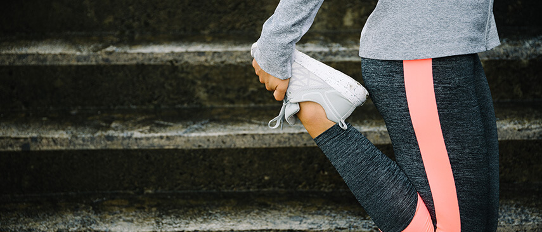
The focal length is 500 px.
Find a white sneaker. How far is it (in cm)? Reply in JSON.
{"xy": [319, 91], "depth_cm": 105.3}
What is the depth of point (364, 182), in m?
1.074
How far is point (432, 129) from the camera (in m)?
1.017
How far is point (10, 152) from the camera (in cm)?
149.0
